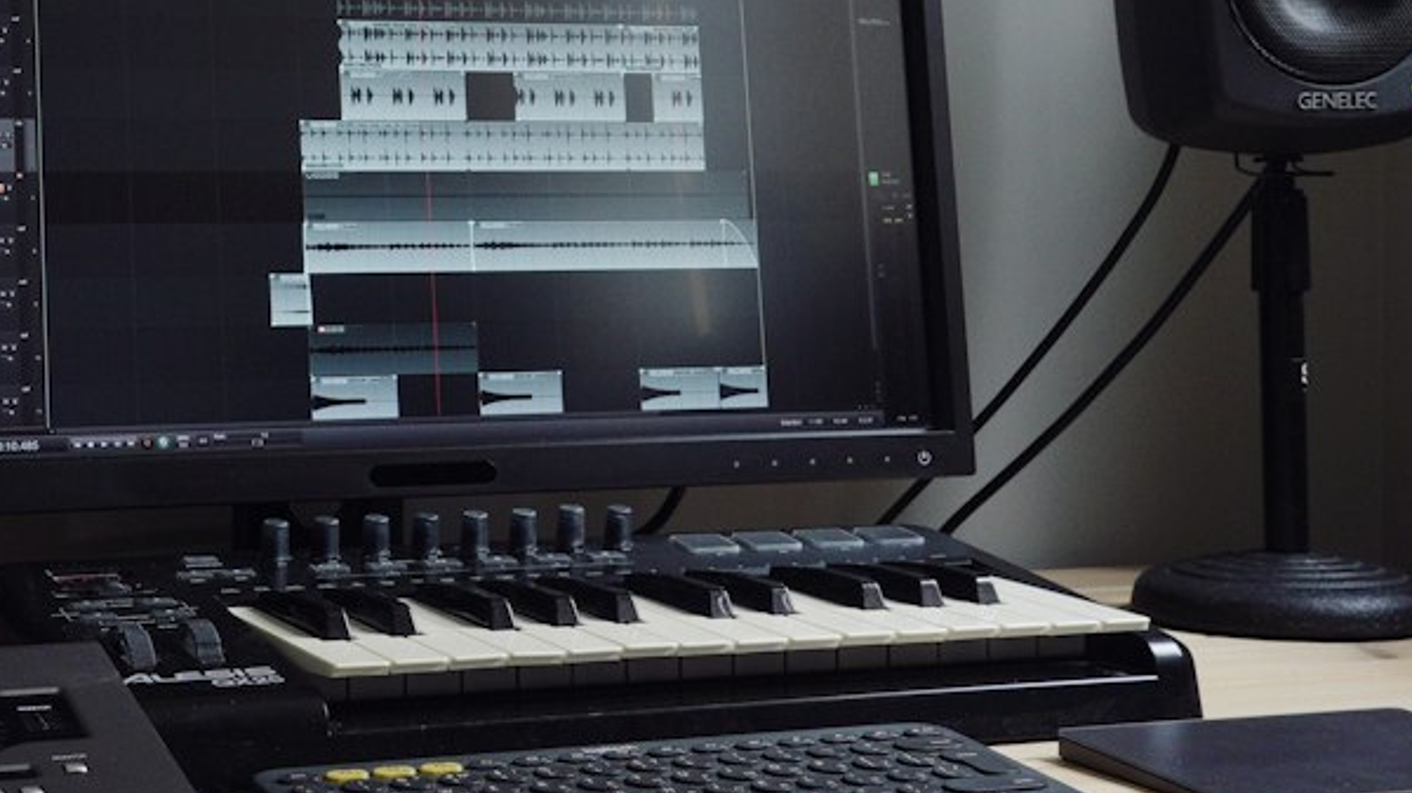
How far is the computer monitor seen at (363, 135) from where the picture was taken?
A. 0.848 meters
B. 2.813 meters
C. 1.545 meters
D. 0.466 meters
C
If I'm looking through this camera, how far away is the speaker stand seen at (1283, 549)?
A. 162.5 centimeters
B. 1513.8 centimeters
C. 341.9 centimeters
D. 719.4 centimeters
A
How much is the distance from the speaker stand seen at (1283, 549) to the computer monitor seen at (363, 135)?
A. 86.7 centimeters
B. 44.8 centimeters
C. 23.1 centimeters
B
